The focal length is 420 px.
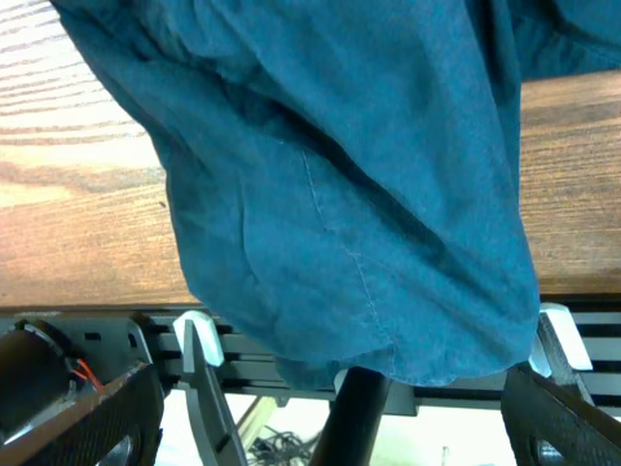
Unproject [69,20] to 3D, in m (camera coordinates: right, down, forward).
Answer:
(-0.120, -0.106, 0.216)

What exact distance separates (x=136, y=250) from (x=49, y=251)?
8.3 centimetres

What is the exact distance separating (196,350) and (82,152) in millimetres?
150

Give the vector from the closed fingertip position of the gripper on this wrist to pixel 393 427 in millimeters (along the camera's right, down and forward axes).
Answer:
(46, 89, 168)

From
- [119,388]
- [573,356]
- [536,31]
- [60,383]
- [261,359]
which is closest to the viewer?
[119,388]

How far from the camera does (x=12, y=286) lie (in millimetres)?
361

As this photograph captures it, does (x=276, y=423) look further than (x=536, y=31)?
Yes

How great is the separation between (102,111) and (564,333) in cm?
28.7

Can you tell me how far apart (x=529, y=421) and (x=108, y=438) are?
0.08 metres

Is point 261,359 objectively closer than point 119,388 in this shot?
No

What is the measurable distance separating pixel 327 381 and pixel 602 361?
5.58 inches

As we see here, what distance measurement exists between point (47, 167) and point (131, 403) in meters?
0.28

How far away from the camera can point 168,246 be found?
0.29 meters

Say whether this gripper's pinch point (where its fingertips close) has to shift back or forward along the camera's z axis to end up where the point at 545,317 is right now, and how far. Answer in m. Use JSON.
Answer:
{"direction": "forward", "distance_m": 0.092}

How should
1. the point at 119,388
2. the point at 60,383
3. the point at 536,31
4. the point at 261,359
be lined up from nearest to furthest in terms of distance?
the point at 119,388, the point at 536,31, the point at 261,359, the point at 60,383

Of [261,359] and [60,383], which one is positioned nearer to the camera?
[261,359]

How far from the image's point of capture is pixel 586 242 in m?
0.19

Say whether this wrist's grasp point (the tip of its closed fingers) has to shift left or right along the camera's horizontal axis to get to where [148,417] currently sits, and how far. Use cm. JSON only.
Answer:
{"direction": "left", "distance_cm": 4.1}

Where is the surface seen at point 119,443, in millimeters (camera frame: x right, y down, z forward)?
(-35, 38, 79)

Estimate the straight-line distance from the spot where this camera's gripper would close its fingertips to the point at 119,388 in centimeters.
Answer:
4.5

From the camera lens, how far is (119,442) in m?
0.08

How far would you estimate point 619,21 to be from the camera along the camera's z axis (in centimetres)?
14.8

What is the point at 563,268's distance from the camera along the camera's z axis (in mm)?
199

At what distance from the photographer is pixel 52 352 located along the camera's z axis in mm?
303

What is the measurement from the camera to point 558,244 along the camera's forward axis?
0.645 feet

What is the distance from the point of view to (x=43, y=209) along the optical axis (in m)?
0.32

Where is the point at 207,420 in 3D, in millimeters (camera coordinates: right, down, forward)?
(-64, 118, 270)
